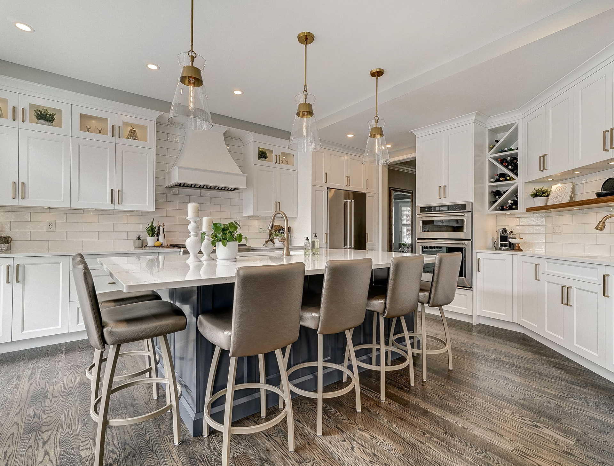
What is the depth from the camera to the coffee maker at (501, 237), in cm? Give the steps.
Edge pixels: (502, 227), (502, 250)
Actual span parallel to the image plane ≈ 29.0 cm
Span in the image = 250 - 227 = 23 px
Focal length ≈ 310 px
Distance from the camera = focal length · actual span / span in the image = 310 · 29.0 / 23 = 390.9 cm
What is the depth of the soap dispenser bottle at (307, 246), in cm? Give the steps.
Edge pixels: (306, 236), (307, 254)
Actual span parallel to the image plane ≈ 15.7 cm
Span in the image = √((307 - 306)² + (254 - 236)²) = 18 px
Distance from the camera = focal length · actual span / span in the image = 310 · 15.7 / 18 = 270.4 cm
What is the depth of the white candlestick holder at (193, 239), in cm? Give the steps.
Edge pixels: (193, 217), (193, 262)
Actual span parallel to the image plane ≈ 31.5 cm
Span in the image = 262 - 217 = 45 px
Distance from the camera = focal length · actual span / span in the image = 310 · 31.5 / 45 = 217.0 cm
